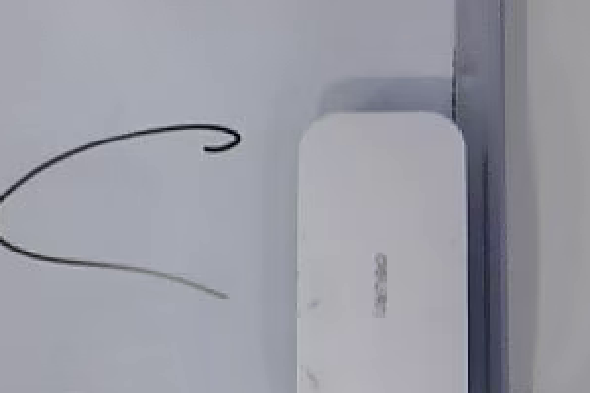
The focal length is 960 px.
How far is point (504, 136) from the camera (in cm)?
38.1
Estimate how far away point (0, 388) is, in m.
0.389
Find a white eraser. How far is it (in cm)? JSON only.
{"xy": [382, 179], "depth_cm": 35.1}
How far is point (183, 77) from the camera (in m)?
0.391
